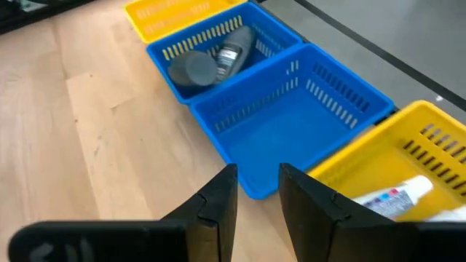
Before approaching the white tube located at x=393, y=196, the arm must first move 124 mm to the right and 64 mm down.
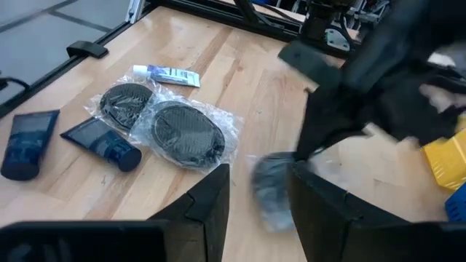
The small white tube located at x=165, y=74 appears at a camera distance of 357 mm.
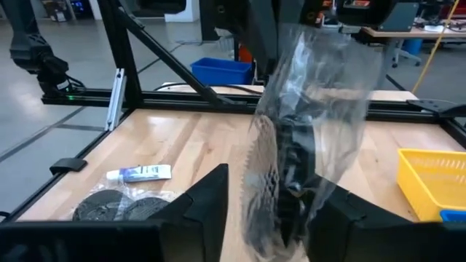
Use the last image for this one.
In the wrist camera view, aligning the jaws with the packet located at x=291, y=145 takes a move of 8 mm to the right and 25 mm up.
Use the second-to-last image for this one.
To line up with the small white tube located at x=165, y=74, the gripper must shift left.
